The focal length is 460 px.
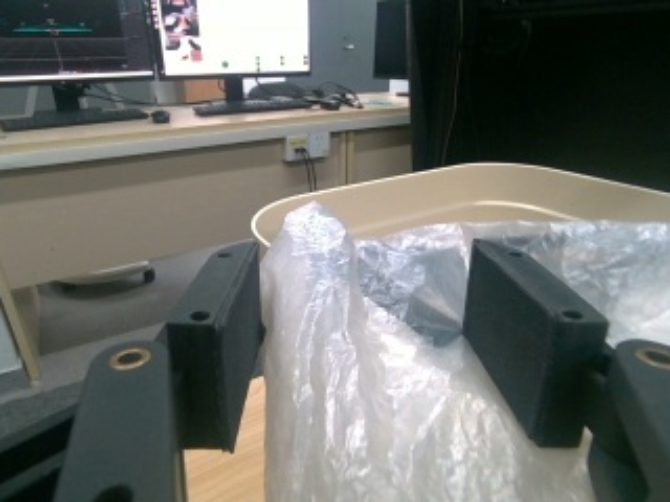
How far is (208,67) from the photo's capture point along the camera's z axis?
1669mm

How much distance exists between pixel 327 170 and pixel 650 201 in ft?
4.890

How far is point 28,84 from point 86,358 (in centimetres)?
92.0

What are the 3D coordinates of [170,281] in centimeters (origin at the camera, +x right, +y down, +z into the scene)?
(-71.6, 13.2, 195.5)

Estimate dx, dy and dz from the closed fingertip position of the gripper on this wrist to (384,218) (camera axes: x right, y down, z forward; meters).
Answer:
(0.019, -0.024, 0.116)

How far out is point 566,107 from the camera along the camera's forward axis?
130.5 centimetres

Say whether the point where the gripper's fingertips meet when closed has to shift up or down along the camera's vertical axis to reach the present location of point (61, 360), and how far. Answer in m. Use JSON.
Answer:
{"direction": "down", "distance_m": 0.358}

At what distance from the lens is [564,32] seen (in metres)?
1.240

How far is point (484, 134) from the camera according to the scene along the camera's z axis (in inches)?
59.19

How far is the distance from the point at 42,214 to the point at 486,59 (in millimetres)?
1380

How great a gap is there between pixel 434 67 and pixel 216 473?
131.5 centimetres

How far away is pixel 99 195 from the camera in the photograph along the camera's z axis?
4.265 feet

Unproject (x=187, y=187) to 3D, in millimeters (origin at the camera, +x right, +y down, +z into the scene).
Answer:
(-467, -202, 1421)

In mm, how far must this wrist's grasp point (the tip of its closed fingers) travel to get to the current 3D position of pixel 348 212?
106

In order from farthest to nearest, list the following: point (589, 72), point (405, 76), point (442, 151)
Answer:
point (405, 76) → point (442, 151) → point (589, 72)

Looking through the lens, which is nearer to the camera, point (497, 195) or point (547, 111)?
point (497, 195)

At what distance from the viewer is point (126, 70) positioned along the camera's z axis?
5.095 ft

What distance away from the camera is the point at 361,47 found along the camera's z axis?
486.6 centimetres

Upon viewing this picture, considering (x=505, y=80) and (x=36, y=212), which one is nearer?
(x=36, y=212)

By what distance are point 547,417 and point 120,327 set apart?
1788 mm

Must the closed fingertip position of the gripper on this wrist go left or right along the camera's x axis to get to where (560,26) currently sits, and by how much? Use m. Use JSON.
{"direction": "right", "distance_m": 0.604}

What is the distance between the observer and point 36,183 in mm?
1206

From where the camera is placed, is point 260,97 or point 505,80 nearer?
point 505,80

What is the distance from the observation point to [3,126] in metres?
1.310

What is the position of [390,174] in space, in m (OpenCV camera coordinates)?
(0.220, -0.306, 1.830)

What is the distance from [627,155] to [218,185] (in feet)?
3.833

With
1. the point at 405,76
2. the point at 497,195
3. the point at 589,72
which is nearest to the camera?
the point at 497,195
